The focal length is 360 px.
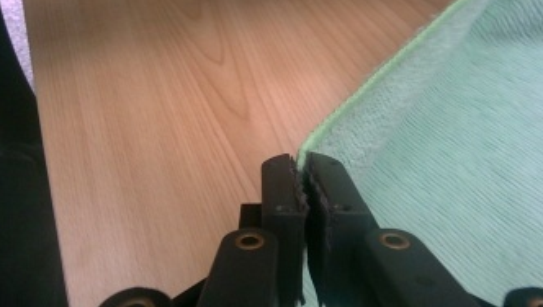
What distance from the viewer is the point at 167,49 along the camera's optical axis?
0.666 feet

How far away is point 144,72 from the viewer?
0.643 ft

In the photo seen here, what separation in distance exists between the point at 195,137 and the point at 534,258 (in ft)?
0.460

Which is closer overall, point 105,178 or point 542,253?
point 542,253

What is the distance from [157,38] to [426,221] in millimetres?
174

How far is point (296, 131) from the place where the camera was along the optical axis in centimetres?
17.3

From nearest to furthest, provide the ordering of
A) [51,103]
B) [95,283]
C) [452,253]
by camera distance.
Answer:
[452,253]
[95,283]
[51,103]

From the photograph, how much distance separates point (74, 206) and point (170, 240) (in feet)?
0.164

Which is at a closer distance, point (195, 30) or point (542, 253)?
point (542, 253)

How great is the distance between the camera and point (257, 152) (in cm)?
16.9

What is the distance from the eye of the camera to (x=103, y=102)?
0.188m

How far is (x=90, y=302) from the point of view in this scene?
0.141 metres

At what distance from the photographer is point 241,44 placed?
0.661ft

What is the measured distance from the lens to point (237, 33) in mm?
206

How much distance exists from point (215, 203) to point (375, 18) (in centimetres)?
13.8

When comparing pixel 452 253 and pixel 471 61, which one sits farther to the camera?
pixel 471 61

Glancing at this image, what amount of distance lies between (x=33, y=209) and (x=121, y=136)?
0.067 meters

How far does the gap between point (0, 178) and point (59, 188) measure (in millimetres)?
60

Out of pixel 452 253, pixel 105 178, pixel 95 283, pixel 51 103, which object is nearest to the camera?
pixel 452 253

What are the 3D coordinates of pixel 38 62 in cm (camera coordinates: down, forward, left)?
(-5.3, 20.5, 13.5)

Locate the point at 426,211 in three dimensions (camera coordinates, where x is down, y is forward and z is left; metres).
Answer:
(0.019, 0.116, -0.050)

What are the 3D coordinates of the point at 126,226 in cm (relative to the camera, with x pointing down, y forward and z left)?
(3.2, 15.5, 6.4)

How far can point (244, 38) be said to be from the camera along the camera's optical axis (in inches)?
8.02
